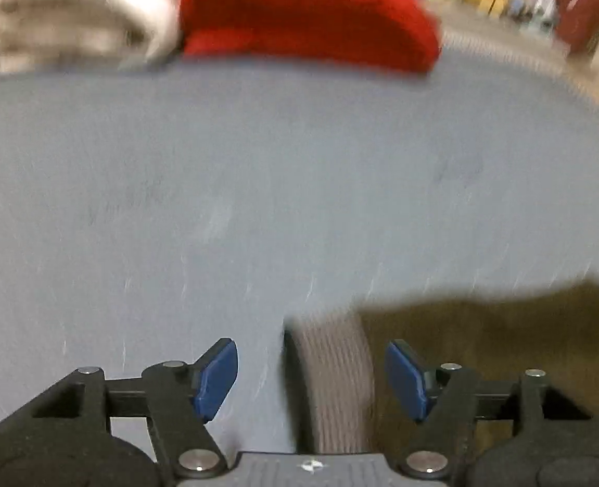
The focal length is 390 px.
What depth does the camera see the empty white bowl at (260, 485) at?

no empty white bowl visible

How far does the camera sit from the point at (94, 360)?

267 millimeters

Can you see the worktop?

yes

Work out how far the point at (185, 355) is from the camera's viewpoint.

281 millimeters

